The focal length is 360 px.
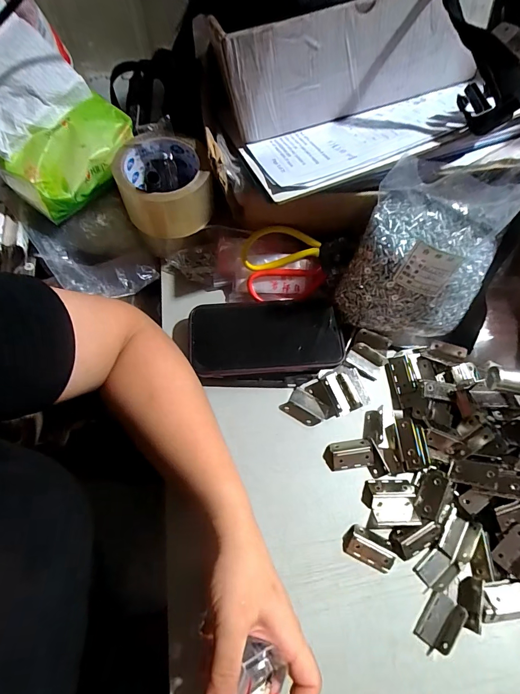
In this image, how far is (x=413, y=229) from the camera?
33.0 cm

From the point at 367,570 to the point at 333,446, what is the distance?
4.40 inches

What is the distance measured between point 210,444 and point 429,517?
0.219 meters

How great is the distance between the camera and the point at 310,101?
1.136 feet

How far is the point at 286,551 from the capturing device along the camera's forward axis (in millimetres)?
331

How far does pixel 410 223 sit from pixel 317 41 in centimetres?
17.3

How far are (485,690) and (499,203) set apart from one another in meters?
0.432

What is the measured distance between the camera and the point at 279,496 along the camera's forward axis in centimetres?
34.9

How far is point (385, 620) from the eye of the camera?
31.5 cm

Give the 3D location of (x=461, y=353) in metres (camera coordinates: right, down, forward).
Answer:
(0.217, 0.007, 0.389)

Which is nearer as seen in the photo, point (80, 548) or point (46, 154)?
point (80, 548)

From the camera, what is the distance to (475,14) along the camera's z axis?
323 mm

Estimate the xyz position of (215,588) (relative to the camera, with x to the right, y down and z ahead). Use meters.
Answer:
(-0.030, 0.166, 0.248)

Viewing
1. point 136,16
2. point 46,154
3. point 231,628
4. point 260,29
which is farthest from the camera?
point 136,16

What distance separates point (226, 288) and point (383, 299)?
17.8cm

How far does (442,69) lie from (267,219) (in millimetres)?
216

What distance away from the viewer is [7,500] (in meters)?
0.248

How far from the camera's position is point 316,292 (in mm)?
415

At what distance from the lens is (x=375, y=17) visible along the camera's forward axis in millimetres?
304

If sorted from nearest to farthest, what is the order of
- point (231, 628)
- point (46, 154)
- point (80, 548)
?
1. point (231, 628)
2. point (80, 548)
3. point (46, 154)

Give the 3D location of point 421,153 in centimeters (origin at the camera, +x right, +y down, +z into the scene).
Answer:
(14.5, -17.4, 32.5)

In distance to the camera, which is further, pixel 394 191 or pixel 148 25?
pixel 148 25
